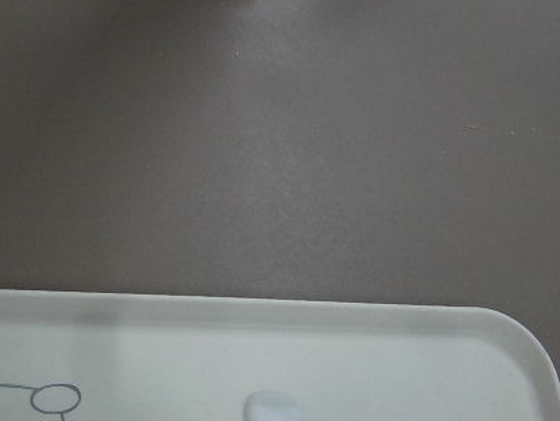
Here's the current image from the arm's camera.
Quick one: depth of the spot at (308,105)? Somewhere near 368 mm.
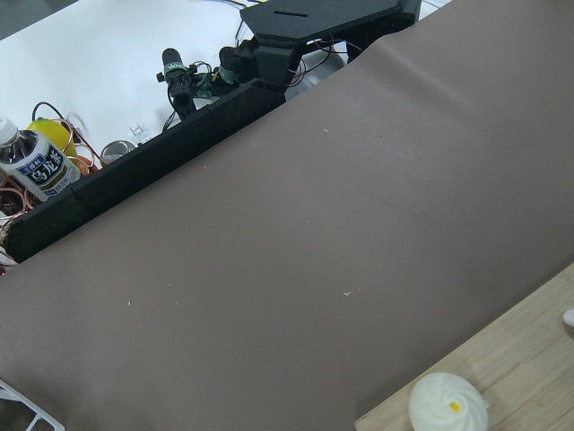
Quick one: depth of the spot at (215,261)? Somewhere near 462 mm.
